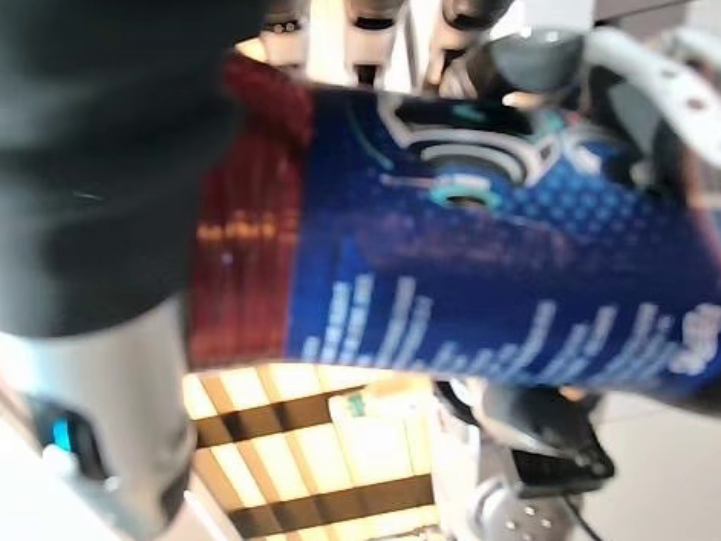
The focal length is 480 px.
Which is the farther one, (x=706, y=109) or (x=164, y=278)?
(x=706, y=109)

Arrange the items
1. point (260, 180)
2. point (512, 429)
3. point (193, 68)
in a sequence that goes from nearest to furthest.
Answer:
point (193, 68) < point (260, 180) < point (512, 429)

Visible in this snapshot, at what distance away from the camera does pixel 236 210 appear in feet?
0.235

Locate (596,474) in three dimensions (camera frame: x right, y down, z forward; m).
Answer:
(0.094, 0.082, 0.213)

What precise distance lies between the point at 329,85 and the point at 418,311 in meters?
0.043

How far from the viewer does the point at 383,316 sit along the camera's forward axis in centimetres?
8.2

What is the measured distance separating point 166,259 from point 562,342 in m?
0.067

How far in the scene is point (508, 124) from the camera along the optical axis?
8.6cm

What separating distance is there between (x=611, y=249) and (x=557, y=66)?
0.127 feet

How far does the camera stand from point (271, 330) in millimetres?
81

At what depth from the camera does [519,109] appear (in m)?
0.089

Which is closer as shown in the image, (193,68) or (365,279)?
(193,68)

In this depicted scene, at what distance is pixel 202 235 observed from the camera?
6.9 centimetres

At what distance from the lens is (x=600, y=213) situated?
0.085 m

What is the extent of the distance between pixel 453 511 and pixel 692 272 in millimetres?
191

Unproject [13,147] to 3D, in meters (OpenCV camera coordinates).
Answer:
(-0.034, -0.012, 0.044)

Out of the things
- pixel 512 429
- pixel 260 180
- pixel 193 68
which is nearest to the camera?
pixel 193 68

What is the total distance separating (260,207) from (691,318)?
0.073 metres

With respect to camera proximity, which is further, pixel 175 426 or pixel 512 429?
pixel 512 429

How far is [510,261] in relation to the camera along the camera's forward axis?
0.267ft

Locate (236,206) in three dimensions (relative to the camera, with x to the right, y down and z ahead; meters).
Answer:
(-0.019, -0.010, 0.072)

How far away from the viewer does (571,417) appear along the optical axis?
11.5cm
